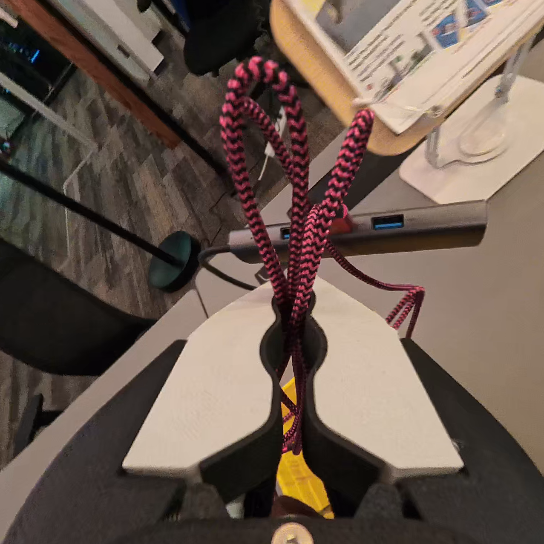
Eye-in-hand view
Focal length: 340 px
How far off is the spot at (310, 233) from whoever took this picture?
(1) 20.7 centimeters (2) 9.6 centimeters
2
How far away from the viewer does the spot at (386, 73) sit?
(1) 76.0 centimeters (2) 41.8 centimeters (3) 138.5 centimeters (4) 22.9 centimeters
2
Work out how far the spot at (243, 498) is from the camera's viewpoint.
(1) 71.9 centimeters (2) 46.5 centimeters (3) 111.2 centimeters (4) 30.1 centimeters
4
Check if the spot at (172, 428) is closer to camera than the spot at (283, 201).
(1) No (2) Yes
2
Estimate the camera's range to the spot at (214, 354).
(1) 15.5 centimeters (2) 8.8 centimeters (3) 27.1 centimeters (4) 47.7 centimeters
2
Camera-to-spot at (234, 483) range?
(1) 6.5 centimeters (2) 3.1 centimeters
1
